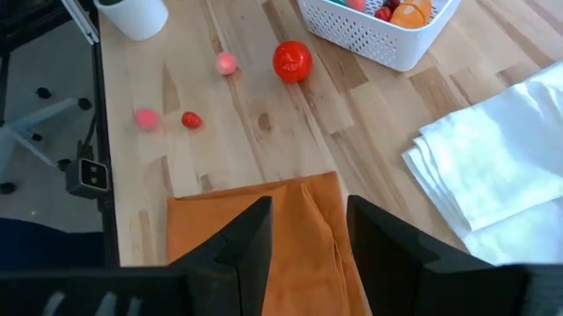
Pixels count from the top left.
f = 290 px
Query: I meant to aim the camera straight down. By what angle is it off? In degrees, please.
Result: 26°
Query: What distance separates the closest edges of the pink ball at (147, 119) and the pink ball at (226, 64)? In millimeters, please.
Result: 119 mm
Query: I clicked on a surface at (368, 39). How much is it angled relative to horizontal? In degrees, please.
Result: 85°
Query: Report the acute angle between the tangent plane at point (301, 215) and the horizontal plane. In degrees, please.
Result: 15°
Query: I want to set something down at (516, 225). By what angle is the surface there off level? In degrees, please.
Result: 1°
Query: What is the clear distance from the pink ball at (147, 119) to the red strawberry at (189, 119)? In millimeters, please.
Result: 57 mm
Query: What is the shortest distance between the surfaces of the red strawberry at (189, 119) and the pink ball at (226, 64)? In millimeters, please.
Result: 74 mm
